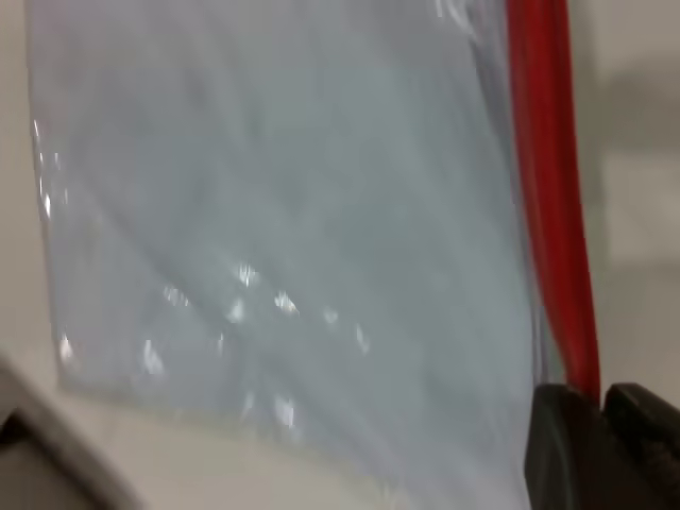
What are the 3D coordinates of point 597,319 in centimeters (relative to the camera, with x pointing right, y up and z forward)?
(8.3, -1.8, 20.4)

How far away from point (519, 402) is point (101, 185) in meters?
0.178

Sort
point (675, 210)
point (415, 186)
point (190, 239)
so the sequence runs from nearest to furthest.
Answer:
point (675, 210) → point (415, 186) → point (190, 239)

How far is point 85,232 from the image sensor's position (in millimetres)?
267

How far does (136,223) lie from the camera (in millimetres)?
257

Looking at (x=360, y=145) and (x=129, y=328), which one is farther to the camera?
(x=129, y=328)

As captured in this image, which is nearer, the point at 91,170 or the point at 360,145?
the point at 360,145

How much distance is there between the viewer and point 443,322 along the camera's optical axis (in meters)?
0.222

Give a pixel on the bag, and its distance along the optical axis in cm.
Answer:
[266, 233], 23.8 cm

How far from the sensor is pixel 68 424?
0.957 ft

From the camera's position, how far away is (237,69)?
0.230 metres

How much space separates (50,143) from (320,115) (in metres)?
0.118

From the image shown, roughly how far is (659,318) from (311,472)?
0.137 meters

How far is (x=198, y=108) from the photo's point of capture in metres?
0.238

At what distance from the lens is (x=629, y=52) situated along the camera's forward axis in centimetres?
18.8

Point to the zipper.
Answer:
(553, 190)

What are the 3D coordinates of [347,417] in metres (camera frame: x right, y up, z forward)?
(0.005, -0.059, 0.243)

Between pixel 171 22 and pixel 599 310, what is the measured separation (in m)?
0.177

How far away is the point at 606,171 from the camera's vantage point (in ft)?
0.641
